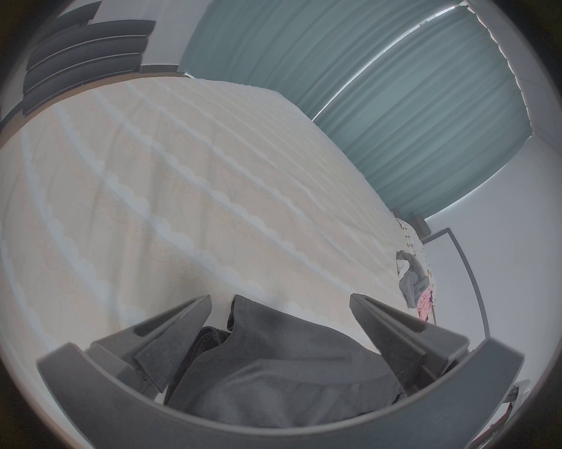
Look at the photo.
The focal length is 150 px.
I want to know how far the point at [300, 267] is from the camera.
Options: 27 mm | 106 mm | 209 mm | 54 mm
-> 209 mm
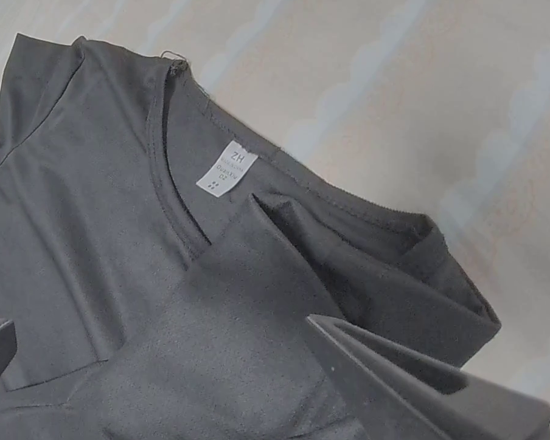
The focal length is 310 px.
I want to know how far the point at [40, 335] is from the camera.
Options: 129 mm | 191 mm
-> 191 mm
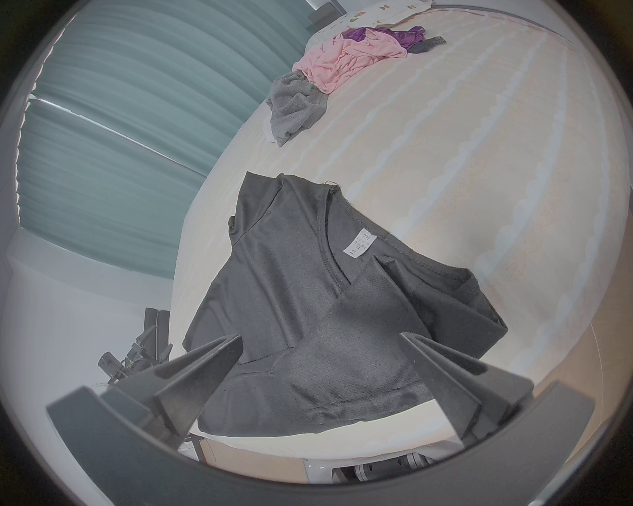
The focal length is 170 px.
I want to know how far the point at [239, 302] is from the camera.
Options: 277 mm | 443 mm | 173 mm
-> 277 mm
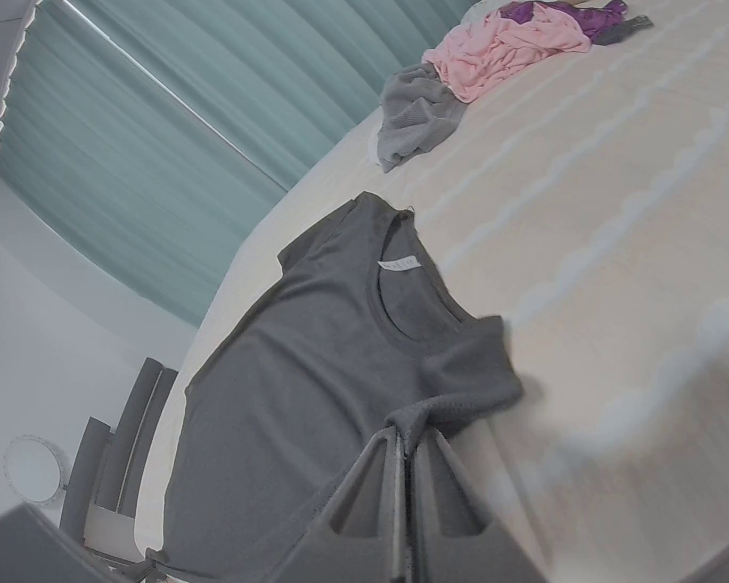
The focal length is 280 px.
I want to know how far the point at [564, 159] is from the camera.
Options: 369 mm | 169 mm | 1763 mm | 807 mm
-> 169 mm
